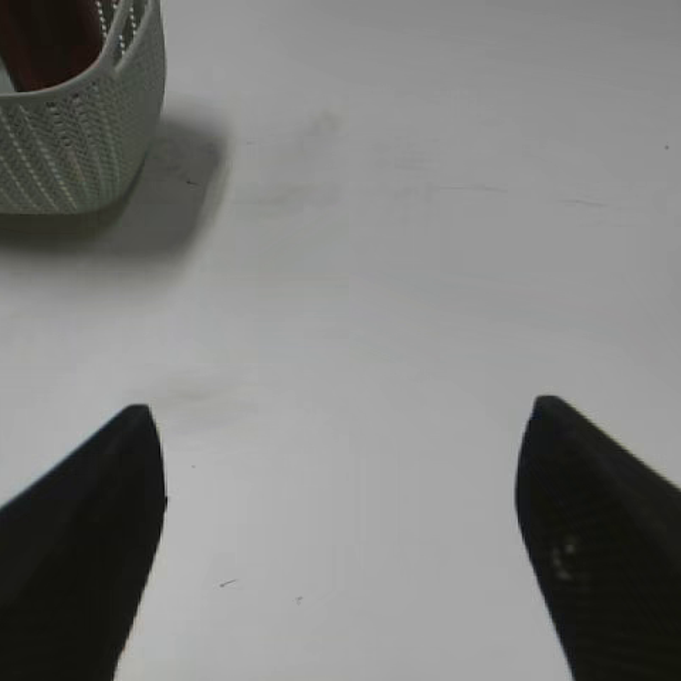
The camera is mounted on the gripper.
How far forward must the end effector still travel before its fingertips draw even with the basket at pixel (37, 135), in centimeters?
23 cm
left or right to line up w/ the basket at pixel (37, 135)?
left
